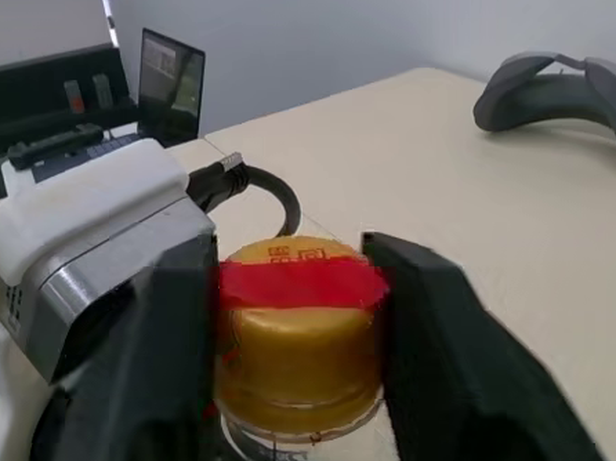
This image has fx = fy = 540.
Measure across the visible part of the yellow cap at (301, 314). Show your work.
Real span ≈ 3.4 cm
Opposite edges: (295, 437), (306, 236)
Span in pixels = sqrt((306 - 295)^2 + (437 - 236)^2) = 201 px
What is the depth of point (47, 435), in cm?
13.9
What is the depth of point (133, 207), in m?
0.112
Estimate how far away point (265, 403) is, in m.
0.084
